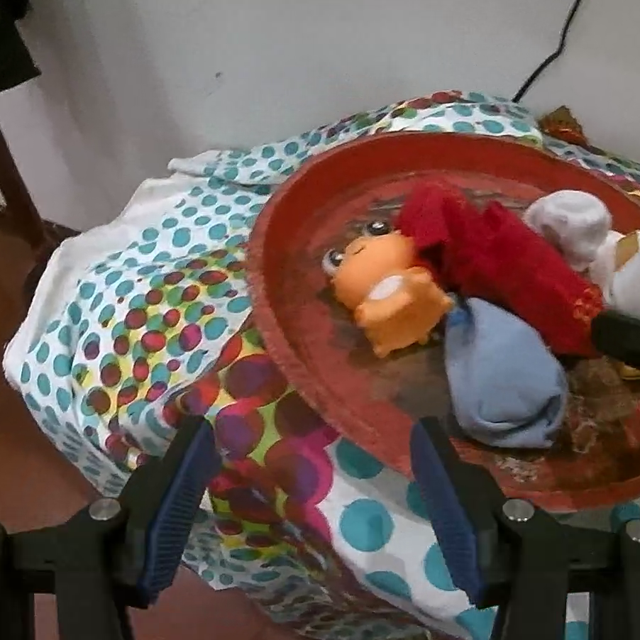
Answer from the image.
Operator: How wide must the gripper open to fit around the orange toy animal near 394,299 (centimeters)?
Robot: roughly 4.1 cm
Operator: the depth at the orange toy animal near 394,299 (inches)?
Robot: roughly 8.2 in
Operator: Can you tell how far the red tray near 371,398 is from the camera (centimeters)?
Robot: roughly 22.1 cm
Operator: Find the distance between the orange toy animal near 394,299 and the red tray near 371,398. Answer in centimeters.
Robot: roughly 5.3 cm
